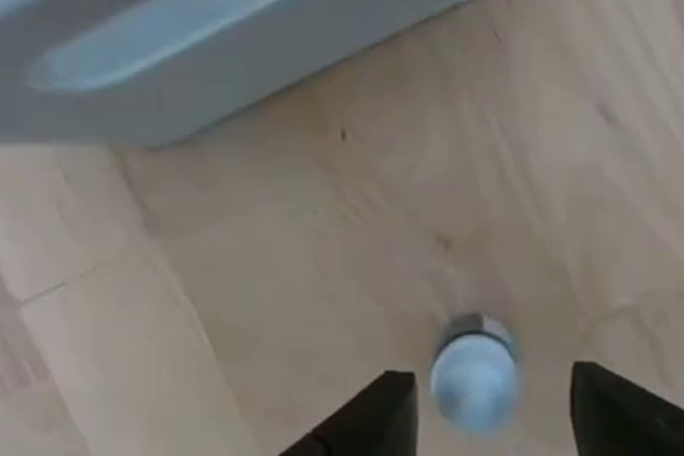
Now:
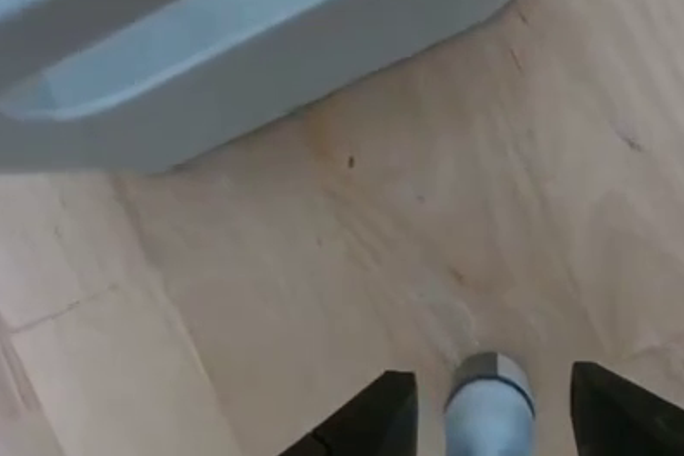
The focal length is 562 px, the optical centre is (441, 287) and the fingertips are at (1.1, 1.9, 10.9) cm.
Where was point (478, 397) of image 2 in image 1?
[465, 351]
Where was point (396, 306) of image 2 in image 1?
[387, 270]
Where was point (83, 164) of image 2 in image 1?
[89, 138]
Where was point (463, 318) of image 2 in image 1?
[450, 280]
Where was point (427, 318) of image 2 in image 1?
[416, 281]
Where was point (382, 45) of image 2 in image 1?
[374, 21]
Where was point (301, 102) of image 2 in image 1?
[296, 77]
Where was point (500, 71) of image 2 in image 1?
[483, 47]
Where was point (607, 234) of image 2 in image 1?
[584, 201]
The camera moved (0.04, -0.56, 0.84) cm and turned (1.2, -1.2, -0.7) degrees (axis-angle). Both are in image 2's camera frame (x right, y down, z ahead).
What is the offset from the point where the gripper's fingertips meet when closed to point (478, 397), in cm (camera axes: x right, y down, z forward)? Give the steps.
Match in image 1: (465, 351)
Lens distortion: small
Without the rotation = (465, 351) rotated by (-1.2, 1.2, 0.7) degrees = (476, 363)
Disparity in y = 363 - 397 = -34 px
Pixels from centre = 363 - 287 = 76 px
Depth = (focal length * move down - pixels from centre * move ahead) / disparity = (562 * (-0.56) - 76 * 0.84) / (-34) = (-314.72 - 63.84) / (-34) = -378.56 / (-34) = 11.1 cm
Right of the camera = (x - centre x) * depth / focal length = (478 - 441) * 11.1 / 562 = 0.7 cm
Down from the camera = (y - centre y) * depth / focal length = (397 - 287) * 11.1 / 562 = 2.2 cm
Offset = (right, down, depth) - fingertips = (0.7, 2.2, 11.1) - (1.1, 1.9, 10.9) = (-0.4, 0.3, 0.2) cm
Is that point where the fingertips would close? yes
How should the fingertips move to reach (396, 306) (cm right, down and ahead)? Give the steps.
Match in image 1: (387, 270)
Lens distortion: small
Without the rotation = (387, 270) rotated by (-1.2, 1.2, 0.7) degrees = (399, 281)
Disparity in y = 281 - 306 = -25 px
Pixels from centre = 281 - 287 = -6 px
Depth = (focal length * move down - pixels from centre * move ahead) / disparity = (562 * (-0.56) - (-6) * 0.84) / (-25) = (-314.72 - (-5.04)) / (-25) = -309.68 / (-25) = 12.4 cm
Right of the camera = (x - centre x) * depth / focal length = (396 - 441) * 12.4 / 562 = -1.0 cm
Down from the camera = (y - centre y) * depth / focal length = (306 - 287) * 12.4 / 562 = 0.4 cm
Offset = (right, down, depth) - fingertips = (-1.0, 0.4, 12.4) - (1.1, 1.9, 10.9) = (-2.1, -1.5, 1.5) cm
Is that point where the fingertips would close? no
